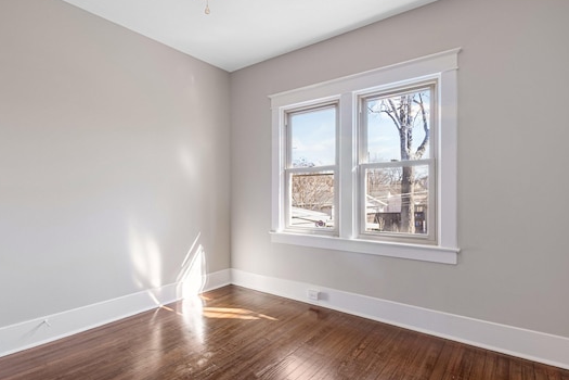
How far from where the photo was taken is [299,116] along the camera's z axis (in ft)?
12.2

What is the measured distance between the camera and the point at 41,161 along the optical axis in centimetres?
250

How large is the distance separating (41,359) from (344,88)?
11.5ft

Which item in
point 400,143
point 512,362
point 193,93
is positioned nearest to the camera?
point 512,362

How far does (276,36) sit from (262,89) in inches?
28.8

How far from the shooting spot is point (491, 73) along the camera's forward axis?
2.46 metres

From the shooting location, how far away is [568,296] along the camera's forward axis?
217 centimetres

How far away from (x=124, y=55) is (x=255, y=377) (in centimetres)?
313

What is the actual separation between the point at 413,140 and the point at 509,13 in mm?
1130

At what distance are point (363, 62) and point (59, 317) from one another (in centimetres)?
364

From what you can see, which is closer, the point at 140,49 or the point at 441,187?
the point at 441,187

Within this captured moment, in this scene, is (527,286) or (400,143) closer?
(527,286)

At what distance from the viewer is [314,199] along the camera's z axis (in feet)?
11.7

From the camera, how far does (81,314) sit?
8.81 feet

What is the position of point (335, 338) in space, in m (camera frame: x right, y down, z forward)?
(0.43, 1.27, 2.59)

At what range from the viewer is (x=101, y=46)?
2.89 meters

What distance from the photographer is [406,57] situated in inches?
112

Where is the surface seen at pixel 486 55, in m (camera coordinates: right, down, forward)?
(1.60, -1.06, 2.49)

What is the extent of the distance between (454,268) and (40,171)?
3.54 m

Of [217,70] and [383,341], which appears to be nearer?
[383,341]

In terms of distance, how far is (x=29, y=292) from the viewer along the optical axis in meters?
2.41

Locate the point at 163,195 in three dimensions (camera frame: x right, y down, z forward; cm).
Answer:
(-136, 7, 339)

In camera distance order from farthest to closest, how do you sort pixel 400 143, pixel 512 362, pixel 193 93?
pixel 193 93, pixel 400 143, pixel 512 362
